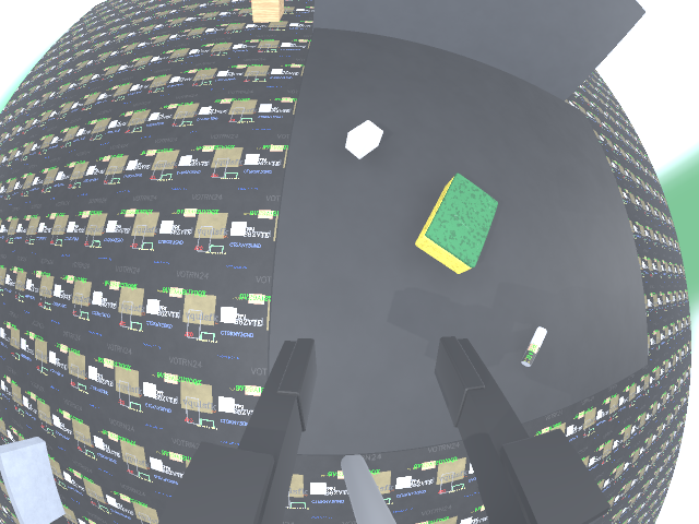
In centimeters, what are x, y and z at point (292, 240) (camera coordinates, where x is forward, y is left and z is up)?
(27.1, 5.8, 2.1)

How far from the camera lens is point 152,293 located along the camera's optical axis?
88.3 centimetres

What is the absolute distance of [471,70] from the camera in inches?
16.21

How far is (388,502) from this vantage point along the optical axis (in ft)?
2.580

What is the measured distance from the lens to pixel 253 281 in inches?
37.75

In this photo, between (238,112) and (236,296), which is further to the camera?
(238,112)

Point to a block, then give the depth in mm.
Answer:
(364, 139), 284 mm

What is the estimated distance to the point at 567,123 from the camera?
0.432 metres

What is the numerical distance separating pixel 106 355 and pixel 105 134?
1235 mm

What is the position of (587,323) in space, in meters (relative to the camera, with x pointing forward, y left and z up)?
(0.299, -0.360, -0.094)

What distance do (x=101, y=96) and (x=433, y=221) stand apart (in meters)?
2.299

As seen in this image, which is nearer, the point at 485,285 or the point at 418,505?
the point at 485,285

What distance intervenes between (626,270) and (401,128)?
1.708ft

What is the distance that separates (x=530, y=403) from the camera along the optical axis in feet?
0.843

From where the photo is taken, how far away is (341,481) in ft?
2.613

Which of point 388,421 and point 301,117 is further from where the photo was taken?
point 301,117

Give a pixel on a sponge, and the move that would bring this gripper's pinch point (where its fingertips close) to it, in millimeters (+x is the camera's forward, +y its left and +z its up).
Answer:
[458,225], offset (130, -97, 87)

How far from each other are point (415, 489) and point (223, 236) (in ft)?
4.184

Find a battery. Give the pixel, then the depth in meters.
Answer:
(533,347), 0.263 meters

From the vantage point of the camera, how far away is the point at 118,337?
0.808 m
